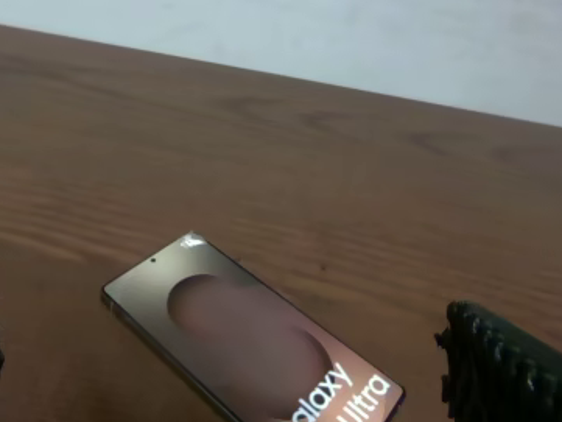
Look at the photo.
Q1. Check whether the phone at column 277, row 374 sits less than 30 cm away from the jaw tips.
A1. yep

